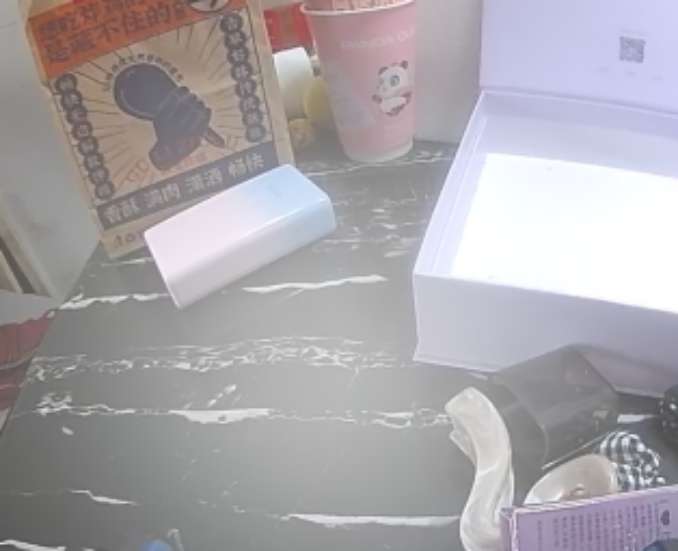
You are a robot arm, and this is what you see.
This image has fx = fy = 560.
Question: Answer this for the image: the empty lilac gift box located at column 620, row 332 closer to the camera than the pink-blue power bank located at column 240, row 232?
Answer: Yep.

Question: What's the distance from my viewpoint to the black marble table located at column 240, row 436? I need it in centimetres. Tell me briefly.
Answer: 26.8 cm, roughly.

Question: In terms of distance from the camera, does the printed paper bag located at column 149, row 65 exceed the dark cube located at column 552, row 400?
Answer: Yep.

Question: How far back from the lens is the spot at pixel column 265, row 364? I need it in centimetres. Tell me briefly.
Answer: Approximately 30.2 cm.

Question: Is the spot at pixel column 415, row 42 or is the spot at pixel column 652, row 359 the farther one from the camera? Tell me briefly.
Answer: The spot at pixel column 415, row 42 is deeper.

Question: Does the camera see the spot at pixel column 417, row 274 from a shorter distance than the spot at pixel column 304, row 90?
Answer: Yep.

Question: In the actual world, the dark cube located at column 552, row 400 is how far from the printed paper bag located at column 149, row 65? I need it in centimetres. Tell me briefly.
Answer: Roughly 31.4 cm in a straight line.

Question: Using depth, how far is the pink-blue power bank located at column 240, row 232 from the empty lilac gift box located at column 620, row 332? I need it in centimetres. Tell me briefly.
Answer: I'd say 22.9 cm.

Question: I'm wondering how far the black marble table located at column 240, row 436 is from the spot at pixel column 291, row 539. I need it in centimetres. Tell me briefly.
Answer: I'd say 6.5 cm.

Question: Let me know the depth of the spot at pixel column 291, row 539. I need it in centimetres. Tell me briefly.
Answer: Depth: 22.1 cm.

